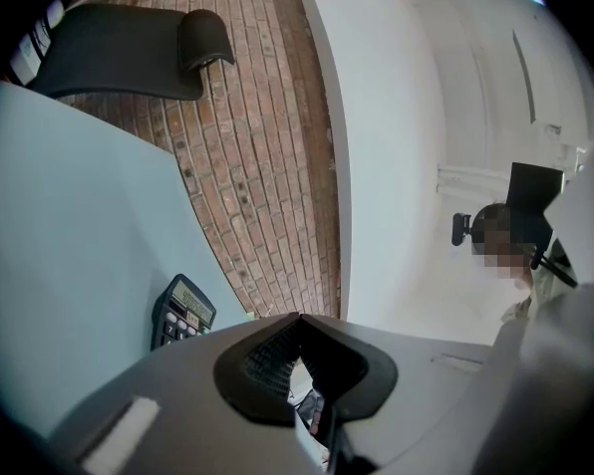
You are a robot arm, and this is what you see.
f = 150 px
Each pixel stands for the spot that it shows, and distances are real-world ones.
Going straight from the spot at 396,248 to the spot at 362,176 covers 72.7 cm.
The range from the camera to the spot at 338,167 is 67.6 cm.
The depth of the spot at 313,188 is 72.0 cm.
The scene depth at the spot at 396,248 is 106.1 cm.
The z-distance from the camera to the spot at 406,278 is 142.2 cm.
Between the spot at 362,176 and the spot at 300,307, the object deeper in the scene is the spot at 300,307.
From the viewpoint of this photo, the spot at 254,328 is 8.2 cm away.
